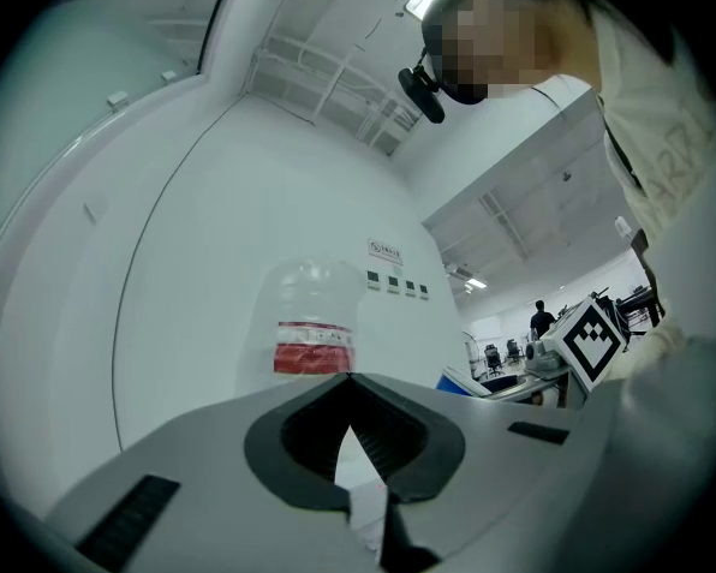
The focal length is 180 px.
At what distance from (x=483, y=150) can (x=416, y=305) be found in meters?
1.383

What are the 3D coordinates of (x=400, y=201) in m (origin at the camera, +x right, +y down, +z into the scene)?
(0.420, -0.835, 1.648)

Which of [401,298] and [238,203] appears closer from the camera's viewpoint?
[238,203]

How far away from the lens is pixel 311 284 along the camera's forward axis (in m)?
0.414

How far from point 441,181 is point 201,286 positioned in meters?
1.931

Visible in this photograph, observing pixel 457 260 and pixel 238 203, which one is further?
pixel 457 260

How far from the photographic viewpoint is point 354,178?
1316 mm

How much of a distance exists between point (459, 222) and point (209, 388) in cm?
441.2

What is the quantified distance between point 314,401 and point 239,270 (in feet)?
2.067

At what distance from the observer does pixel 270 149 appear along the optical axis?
2.930 ft

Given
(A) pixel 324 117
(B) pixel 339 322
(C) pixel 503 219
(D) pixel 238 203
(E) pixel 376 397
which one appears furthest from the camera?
(C) pixel 503 219

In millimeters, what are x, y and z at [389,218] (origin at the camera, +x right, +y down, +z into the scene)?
(249, -533, 1345)

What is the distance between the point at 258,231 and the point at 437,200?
5.081 feet

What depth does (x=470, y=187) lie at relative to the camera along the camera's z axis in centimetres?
125.1

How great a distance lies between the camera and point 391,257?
111.9 cm

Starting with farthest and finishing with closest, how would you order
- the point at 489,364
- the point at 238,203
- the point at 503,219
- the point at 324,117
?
1. the point at 489,364
2. the point at 503,219
3. the point at 324,117
4. the point at 238,203

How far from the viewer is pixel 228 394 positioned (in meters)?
0.392

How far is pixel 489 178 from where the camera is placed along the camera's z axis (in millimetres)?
1133

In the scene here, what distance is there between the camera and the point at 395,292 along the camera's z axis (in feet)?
3.283

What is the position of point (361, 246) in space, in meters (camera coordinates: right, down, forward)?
(0.017, -0.220, 0.985)

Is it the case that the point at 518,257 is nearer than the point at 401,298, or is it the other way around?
the point at 401,298

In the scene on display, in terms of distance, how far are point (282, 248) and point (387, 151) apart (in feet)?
7.798

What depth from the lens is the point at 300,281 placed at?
40.9 centimetres
